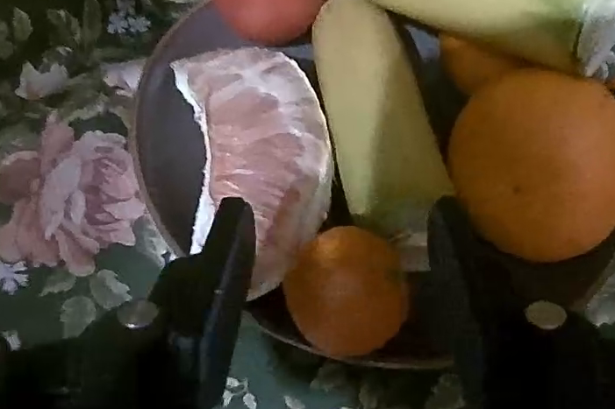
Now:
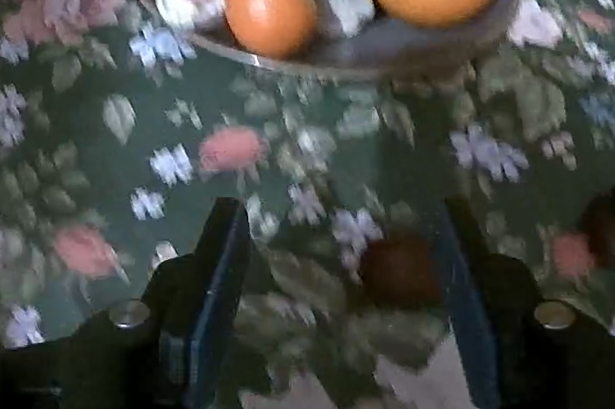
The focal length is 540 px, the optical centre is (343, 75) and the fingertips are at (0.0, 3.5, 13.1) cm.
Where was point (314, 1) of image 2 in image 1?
[406, 283]
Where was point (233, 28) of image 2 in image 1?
[297, 318]
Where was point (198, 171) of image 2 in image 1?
out of view
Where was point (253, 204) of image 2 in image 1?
out of view
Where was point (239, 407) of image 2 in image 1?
out of view
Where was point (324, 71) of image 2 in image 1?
[411, 362]
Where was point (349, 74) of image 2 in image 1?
[442, 365]
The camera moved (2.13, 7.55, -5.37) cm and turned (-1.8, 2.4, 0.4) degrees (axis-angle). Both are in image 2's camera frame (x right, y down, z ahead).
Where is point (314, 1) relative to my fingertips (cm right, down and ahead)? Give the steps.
In image 1: (406, 283)
Lens distortion: large, but it has little effect on this depth
Without the rotation = (406, 283) rotated by (1.8, -2.4, -0.4) degrees = (384, 263)
Disparity in y = 263 - 1 = 262 px
Pixels from centre = 263 - 75 = 188 px
Depth = (focal length × move down - pixels from centre × move ahead) / disparity = (540 × 7.55 - 188 × (-5.37)) / 262 = (4077 - (-1009.56)) / 262 = 5086.56 / 262 = 19.4 cm
Right of the camera = (x - centre x) × depth / focal length = (314 - 343) × 19.4 / 540 = -1.0 cm
Down from the camera = (y - centre y) × depth / focal length = (1 - 75) × 19.4 / 540 = -2.7 cm
Offset = (right, down, depth) - fingertips = (-1.0, -2.7, 19.4) - (0.0, 3.5, 13.1) = (-1.0, -6.2, 6.3) cm
Would closing now pinch that exact spot? no
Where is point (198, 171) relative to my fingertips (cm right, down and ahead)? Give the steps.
In image 1: out of view, so can't triangulate
Estimated depth ≈ 17.4 cm
Right of the camera ≈ -4.9 cm
Down from the camera ≈ 3.2 cm
Offset = (right, down, depth) - fingertips = (-4.9, 3.2, 17.4) - (0.0, 3.5, 13.1) = (-4.9, -0.3, 4.3) cm
Would closing now pinch that exact spot? no
